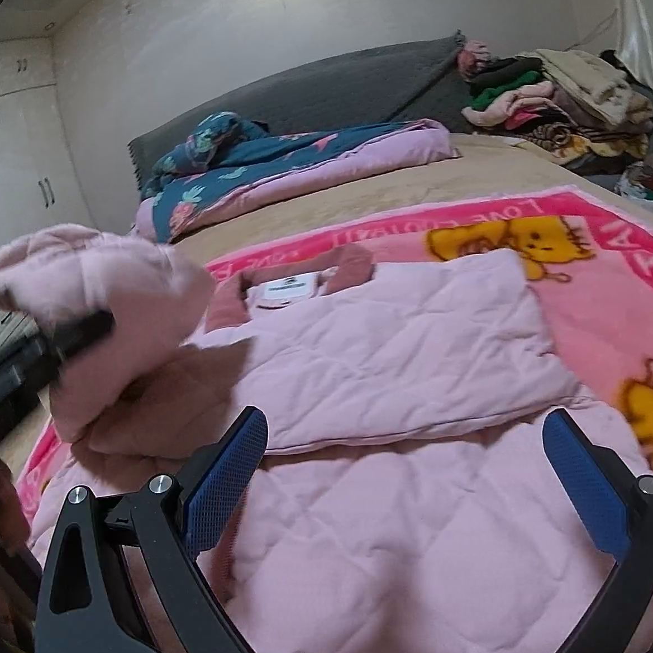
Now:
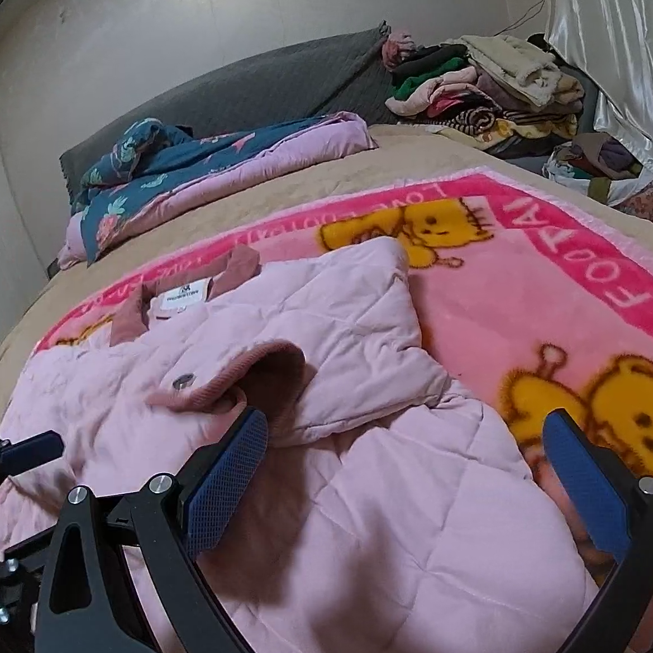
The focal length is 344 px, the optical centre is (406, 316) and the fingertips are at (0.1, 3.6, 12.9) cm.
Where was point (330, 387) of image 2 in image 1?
[485, 385]
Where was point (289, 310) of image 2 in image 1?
[431, 313]
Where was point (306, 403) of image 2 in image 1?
[461, 398]
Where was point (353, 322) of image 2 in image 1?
[498, 328]
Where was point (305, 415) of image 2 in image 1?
[460, 409]
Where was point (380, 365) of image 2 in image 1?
[527, 368]
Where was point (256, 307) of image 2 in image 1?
[391, 306]
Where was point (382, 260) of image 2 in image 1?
[513, 272]
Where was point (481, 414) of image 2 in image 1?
[610, 415]
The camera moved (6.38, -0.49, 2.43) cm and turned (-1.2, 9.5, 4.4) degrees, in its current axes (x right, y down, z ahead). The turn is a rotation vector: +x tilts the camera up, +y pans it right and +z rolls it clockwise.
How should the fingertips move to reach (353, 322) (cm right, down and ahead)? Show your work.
Match in image 1: (498, 328)
Lens distortion: small
With the camera's turn undone = (498, 328) rotated by (1.2, -9.5, -4.4) degrees = (439, 316)
Parallax in x = 439 − 353 = 86 px
Pixels from centre = 439 − 406 = 33 px
Depth = (focal length × move right − pixels from centre × move ahead) / parallax = (344 × 6.38 − 33 × 2.43) / 86 = (2194.72 − 80.19) / 86 = 2114.53 / 86 = 24.6 cm
Right of the camera = (x − centre x) × depth / focal length = (353 − 406) × 24.6 / 344 = -3.8 cm
Down from the camera = (y − centre y) × depth / focal length = (322 − 316) × 24.6 / 344 = 0.4 cm
From the fingertips = (right, down, depth) − fingertips = (-3.8, 0.4, 24.6) − (0.1, 3.6, 12.9) = (-3.9, -3.2, 11.7) cm
Is that point where the fingertips would close? no
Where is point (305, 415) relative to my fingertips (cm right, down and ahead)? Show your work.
Match in image 1: (460, 409)
Lens distortion: too large to triangulate
Estimated depth ≈ 18.7 cm
Right of the camera ≈ -5.9 cm
Down from the camera ≈ 5.7 cm
From the fingertips = (right, down, depth) − fingertips = (-5.9, 5.7, 18.7) − (0.1, 3.6, 12.9) = (-6.0, 2.1, 5.8) cm
Is that point where the fingertips would close? no
